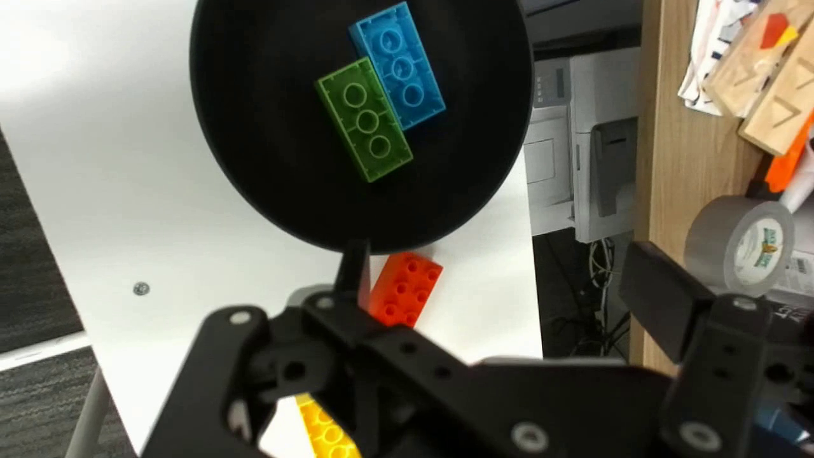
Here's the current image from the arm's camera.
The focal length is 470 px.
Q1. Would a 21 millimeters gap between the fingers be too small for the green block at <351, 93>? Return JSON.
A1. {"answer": true}

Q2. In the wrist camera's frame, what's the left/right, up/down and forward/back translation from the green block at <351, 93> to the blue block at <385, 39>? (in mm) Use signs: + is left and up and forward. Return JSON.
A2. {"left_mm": -19, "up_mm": 31, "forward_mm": 0}

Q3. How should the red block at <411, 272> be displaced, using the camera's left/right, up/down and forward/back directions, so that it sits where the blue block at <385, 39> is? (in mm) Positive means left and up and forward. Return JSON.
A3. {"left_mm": 14, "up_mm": 135, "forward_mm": -38}

